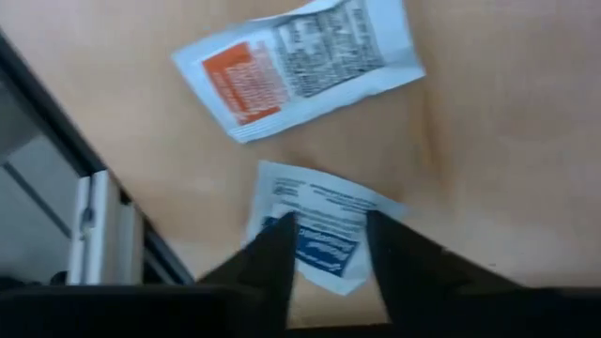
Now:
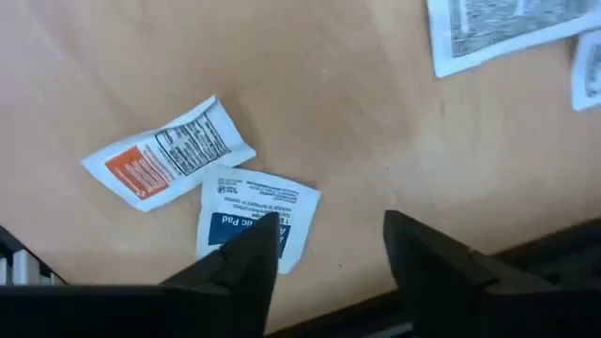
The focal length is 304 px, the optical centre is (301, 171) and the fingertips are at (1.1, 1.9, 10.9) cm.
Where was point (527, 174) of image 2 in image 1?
out of view
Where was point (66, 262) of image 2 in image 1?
[146, 193]
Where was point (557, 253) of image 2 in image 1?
out of view
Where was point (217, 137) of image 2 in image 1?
[370, 38]
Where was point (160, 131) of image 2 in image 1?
[284, 21]
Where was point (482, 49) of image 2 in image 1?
out of view
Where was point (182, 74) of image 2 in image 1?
out of view
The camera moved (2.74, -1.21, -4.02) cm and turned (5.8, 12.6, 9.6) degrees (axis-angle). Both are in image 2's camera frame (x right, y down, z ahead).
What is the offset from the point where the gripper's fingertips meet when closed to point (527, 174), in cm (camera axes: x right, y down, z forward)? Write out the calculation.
In image 1: out of view, so can't triangulate
Depth by eye ≈ 13.3 cm
Right of the camera = (x - centre x) * depth / focal length = (527 - 301) * 13.3 / 304 = 9.9 cm
Down from the camera = (y - centre y) * depth / focal length = (174 - 171) * 13.3 / 304 = 0.1 cm
From the fingertips = (right, down, depth) - fingertips = (9.9, 0.1, 13.3) - (1.1, 1.9, 10.9) = (8.8, -1.8, 2.4) cm
Between the fingers? no
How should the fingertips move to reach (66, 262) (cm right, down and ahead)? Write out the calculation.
In image 1: (146, 193)
Lens distortion: small, but the point shifts too little to triangulate reliably
Depth by eye ≈ 14.3 cm
Right of the camera = (x - centre x) * depth / focal length = (66 - 301) * 14.3 / 304 = -11.1 cm
Down from the camera = (y - centre y) * depth / focal length = (262 - 171) * 14.3 / 304 = 4.3 cm
From the fingertips = (right, down, depth) - fingertips = (-11.1, 4.3, 14.3) - (1.1, 1.9, 10.9) = (-12.2, 2.4, 3.4) cm
Between the fingers? no
